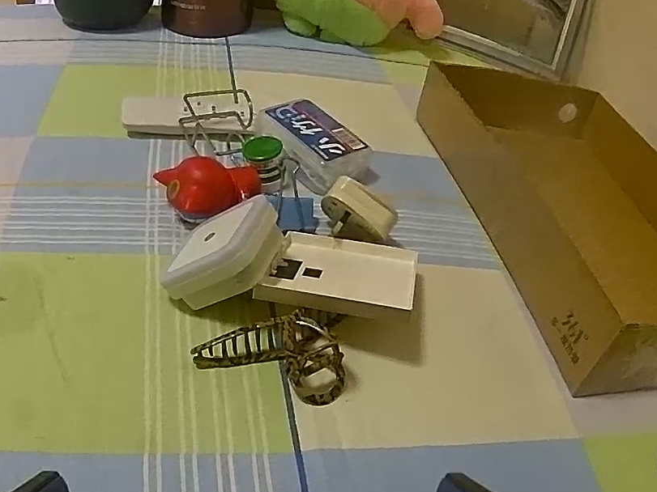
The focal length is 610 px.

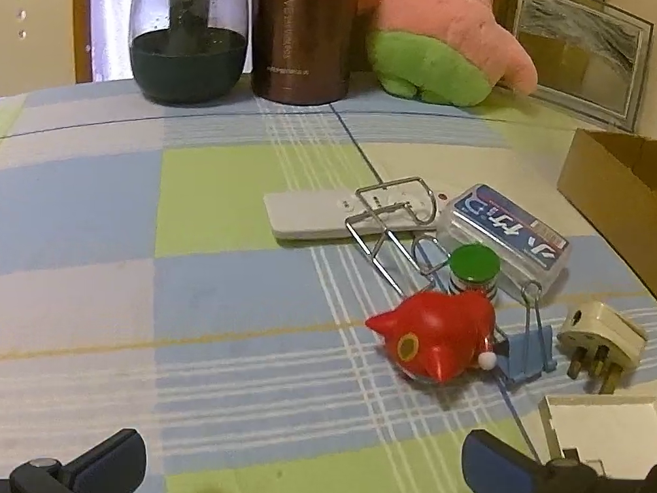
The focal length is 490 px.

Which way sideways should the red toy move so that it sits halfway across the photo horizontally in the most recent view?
left
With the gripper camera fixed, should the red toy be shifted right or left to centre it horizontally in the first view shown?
right
